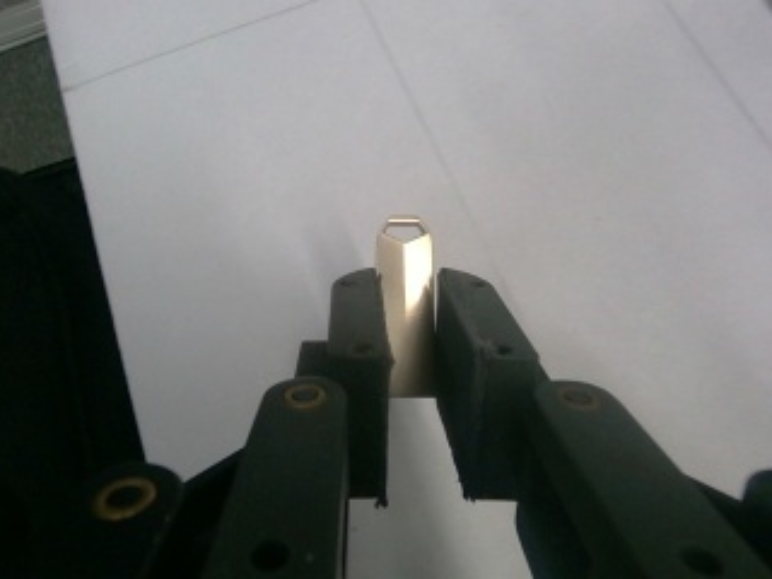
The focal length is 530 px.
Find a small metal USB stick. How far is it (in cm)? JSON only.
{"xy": [406, 283], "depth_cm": 9.3}
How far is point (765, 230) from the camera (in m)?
0.148
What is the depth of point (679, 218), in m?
0.151
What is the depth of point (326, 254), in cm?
15.5
